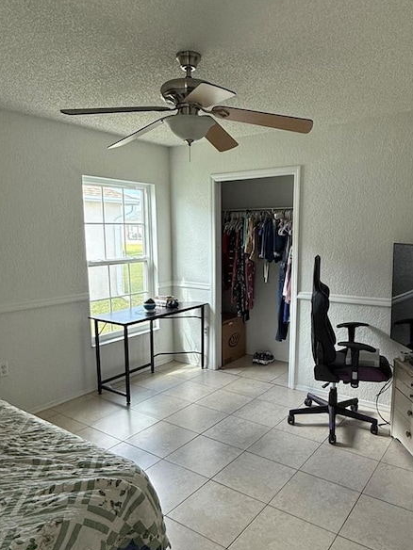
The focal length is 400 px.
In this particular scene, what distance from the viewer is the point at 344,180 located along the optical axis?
3331 millimetres

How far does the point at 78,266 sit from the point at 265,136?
6.83 ft

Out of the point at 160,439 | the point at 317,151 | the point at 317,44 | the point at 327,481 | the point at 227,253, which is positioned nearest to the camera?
the point at 317,44

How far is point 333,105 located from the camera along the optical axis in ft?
9.42

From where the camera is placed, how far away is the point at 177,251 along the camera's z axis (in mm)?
4606

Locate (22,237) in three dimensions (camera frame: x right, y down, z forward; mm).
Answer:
(-1458, -286, 3250)

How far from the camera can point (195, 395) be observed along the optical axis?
3.69m

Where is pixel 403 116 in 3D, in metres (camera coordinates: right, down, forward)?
(1.48, -1.19, 3.02)

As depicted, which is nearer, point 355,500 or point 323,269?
point 355,500

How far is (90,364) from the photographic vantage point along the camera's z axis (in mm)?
3782

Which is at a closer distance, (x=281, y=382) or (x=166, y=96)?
(x=166, y=96)

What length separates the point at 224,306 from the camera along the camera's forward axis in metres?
4.90

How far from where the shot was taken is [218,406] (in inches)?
135

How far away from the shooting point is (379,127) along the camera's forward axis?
123 inches

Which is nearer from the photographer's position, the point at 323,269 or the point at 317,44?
the point at 317,44

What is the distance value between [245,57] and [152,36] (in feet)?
1.67

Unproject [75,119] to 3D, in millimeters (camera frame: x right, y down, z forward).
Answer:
(-1045, -1245, 3340)

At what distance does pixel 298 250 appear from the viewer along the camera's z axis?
12.0 ft

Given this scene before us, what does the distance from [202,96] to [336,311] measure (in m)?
2.27

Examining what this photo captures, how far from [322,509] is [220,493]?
576mm

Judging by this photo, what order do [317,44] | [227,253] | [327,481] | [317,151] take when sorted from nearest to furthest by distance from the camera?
1. [317,44]
2. [327,481]
3. [317,151]
4. [227,253]

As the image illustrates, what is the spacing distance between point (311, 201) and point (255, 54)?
1.64 meters

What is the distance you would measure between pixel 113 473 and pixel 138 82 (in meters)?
2.19
